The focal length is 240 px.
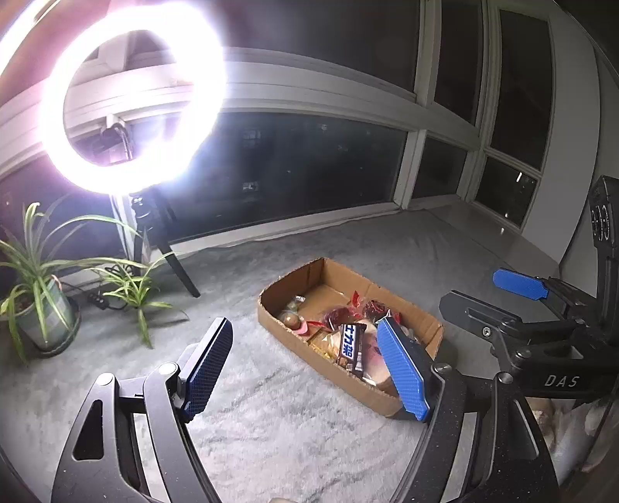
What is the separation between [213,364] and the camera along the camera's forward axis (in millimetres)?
83

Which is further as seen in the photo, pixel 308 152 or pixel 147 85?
pixel 308 152

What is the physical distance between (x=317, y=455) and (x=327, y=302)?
255 millimetres

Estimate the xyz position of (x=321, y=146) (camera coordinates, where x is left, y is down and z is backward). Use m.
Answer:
(-0.040, -0.285, -0.564)

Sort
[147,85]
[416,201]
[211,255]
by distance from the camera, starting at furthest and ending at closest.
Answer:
[416,201], [211,255], [147,85]

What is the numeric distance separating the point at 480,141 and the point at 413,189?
2.220 ft

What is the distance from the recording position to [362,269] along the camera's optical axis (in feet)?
1.647

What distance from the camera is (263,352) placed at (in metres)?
0.318

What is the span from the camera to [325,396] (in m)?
0.269

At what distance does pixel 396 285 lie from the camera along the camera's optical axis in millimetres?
466

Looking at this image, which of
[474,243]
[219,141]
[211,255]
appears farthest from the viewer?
[474,243]

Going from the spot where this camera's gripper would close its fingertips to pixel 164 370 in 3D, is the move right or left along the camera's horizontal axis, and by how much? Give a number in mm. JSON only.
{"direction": "left", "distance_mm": 50}

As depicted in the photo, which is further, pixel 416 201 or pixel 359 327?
pixel 416 201

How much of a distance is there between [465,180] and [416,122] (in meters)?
0.689

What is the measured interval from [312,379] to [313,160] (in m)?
0.504

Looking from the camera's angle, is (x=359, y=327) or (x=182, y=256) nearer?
(x=359, y=327)

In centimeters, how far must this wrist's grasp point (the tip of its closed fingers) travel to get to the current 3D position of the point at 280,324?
17.4

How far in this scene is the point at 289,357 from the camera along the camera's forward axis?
0.315 metres

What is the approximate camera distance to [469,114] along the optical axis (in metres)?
0.811

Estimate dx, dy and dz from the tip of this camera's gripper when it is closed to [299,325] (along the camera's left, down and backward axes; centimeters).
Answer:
(1.0, 6.9, -22.1)

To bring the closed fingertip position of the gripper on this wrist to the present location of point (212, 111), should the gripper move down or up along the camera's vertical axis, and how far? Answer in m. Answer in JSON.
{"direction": "up", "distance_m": 0.243}

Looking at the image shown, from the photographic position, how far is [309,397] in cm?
26.8

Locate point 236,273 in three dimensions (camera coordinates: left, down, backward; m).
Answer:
(0.137, 0.032, -0.454)

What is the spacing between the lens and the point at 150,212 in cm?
29.0

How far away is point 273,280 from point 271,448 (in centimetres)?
30.1

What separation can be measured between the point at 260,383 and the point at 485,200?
1377 mm

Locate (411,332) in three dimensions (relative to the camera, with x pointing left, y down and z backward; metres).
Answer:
(-0.164, 0.117, -0.332)
